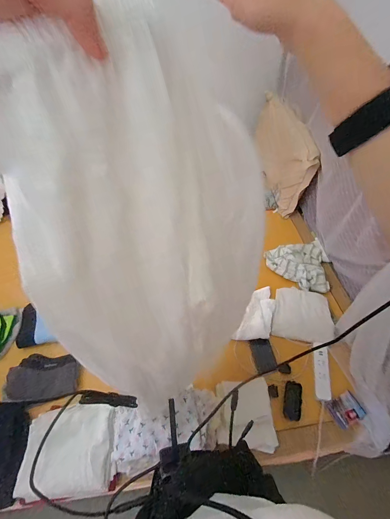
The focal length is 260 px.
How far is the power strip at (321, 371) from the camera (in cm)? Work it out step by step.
Endpoints: (319, 348), (324, 402)
Real size ≈ 18.1 cm
Size in pixels = √((324 − 319)² + (402 − 348)²) = 54 px
Distance = focal length × real size ÷ size in pixels = 260 × 18.1 ÷ 54 = 87.1 cm
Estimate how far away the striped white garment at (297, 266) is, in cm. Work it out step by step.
Endpoints: (265, 262), (329, 262)
Real size ≈ 28.0 cm
Size in pixels = 329 − 265 = 64 px
Distance = focal length × real size ÷ size in pixels = 260 × 28.0 ÷ 64 = 113.8 cm
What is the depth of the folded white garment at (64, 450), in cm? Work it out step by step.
Endpoints: (17, 474), (111, 474)
Real size ≈ 26.8 cm
Size in pixels = 111 − 17 = 94 px
Distance = focal length × real size ÷ size in pixels = 260 × 26.8 ÷ 94 = 74.1 cm
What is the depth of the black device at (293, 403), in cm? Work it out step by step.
Endpoints: (294, 381), (291, 421)
Real size ≈ 12.9 cm
Size in pixels = √((294 − 291)² + (421 − 381)²) = 40 px
Distance = focal length × real size ÷ size in pixels = 260 × 12.9 ÷ 40 = 83.8 cm
